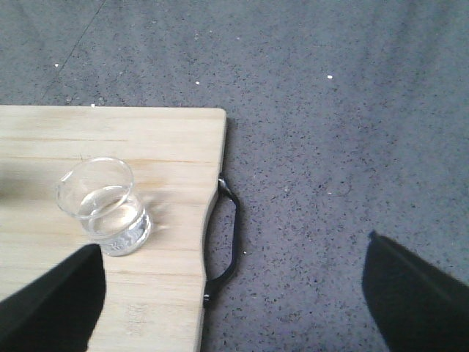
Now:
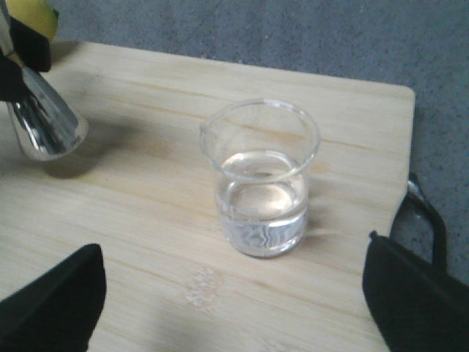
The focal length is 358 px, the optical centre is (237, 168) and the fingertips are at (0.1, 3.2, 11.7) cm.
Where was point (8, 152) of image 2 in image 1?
out of view
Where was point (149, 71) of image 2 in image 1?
[21, 125]
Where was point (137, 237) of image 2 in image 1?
[33, 263]
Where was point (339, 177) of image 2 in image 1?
[173, 187]
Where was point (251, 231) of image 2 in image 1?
[112, 241]
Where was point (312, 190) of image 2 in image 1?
[155, 200]
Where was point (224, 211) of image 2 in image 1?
[91, 233]
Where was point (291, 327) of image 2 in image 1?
[143, 293]
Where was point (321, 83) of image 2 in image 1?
[160, 114]
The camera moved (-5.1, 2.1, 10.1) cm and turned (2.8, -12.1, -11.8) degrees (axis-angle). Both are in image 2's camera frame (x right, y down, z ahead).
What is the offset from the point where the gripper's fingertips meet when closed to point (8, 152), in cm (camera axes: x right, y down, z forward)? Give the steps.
Same point in image 1: out of view, so can't triangulate
Estimated depth ≈ 24.2 cm
Right of the camera ≈ -15.3 cm
Down from the camera ≈ -1.1 cm
From the fingertips = (right, down, depth) - fingertips = (-15.3, -1.1, 24.2) - (0.1, 3.2, 11.7) = (-15.4, -4.3, 12.5) cm
Between the fingers? no
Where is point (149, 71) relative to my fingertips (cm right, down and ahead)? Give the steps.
Same point in image 1: (21, 125)
Lens distortion: small
Without the rotation = (21, 125) rotated by (-2.8, 12.1, 11.8) degrees = (124, 114)
Disparity in y = 114 - 71 = 43 px
Pixels from centre = 114 - 168 = -54 px
Depth = (focal length * move down - pixels from centre * move ahead) / disparity = (358 * 2.1 - (-54) * 10.1) / 43 = (751.8 - (-545.4)) / 43 = 1297.2 / 43 = 30.2 cm
Right of the camera = (x - centre x) * depth / focal length = (149 - 237) * 30.2 / 358 = -7.4 cm
Down from the camera = (y - centre y) * depth / focal length = (71 - 168) * 30.2 / 358 = -8.2 cm
From the fingertips = (right, down, depth) - fingertips = (-7.4, -8.2, 30.2) - (0.1, 3.2, 11.7) = (-7.5, -11.4, 18.5) cm
Between the fingers? no
